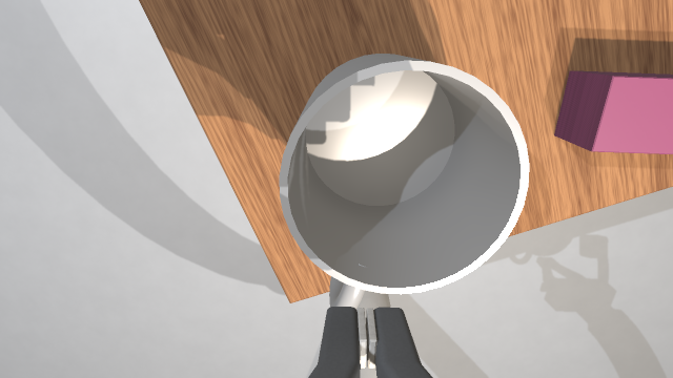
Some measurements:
Shift the hand to face the mug: how much over and up or down? In millimetres, please. right: 28 mm / up: 6 mm
how much do we shift the wrist sideways to center the fingers on the block
In millimetres, please. right: 119 mm
Give the lateral move that would center the gripper on the surface at [284, 162]. In millimetres, please. left: 27 mm
Is the surface at [404, 76] right of the gripper or left of it? right
What lateral offset separates the surface at [260, 132] from the gripper's fingertips? In millimetres, please. left: 53 mm
How far must the jaws travel forward to reach the level of the mug? In millimetres, please. about 107 mm
Up or down from the gripper's aim in the wrist cam: how far to the block? In millimetres, please. up: 50 mm
